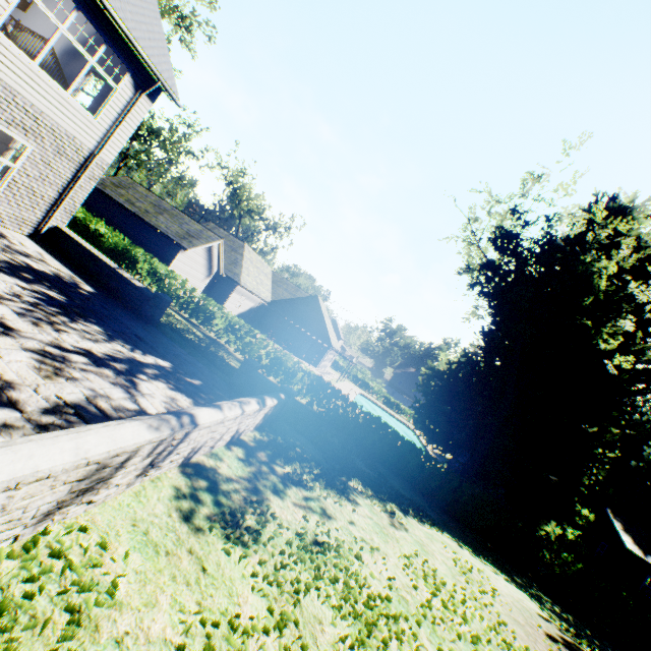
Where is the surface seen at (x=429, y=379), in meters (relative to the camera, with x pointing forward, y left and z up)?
(24.02, -7.69, -4.02)

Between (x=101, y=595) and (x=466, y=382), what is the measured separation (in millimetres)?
23106

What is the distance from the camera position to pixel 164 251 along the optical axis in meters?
24.3

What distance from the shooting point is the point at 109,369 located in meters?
6.04

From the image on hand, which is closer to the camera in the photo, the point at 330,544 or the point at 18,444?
the point at 18,444

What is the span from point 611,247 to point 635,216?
7.49 feet

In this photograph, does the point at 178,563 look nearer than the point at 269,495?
Yes

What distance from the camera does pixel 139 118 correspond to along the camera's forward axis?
11.5 meters

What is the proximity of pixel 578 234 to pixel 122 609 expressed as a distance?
103ft

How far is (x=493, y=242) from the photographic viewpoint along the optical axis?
19.1 metres

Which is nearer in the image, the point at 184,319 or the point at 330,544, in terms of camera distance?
the point at 330,544

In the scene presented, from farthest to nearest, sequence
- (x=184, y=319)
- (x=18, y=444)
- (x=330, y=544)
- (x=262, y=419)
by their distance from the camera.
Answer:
1. (x=184, y=319)
2. (x=262, y=419)
3. (x=330, y=544)
4. (x=18, y=444)

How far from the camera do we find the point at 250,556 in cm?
410

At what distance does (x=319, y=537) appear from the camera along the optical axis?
18.0ft

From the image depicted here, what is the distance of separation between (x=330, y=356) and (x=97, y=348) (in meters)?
40.0

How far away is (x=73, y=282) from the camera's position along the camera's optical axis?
9344mm

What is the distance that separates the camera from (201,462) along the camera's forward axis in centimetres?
528

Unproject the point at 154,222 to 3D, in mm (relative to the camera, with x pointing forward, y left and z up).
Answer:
(24844, 13082, 7880)

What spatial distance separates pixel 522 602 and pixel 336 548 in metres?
7.12

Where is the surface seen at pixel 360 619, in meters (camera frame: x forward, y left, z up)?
(4.29, -0.46, -3.88)

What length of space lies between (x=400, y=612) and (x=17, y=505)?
5210 mm

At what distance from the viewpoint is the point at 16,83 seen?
8453 millimetres

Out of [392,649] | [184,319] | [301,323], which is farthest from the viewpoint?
[301,323]
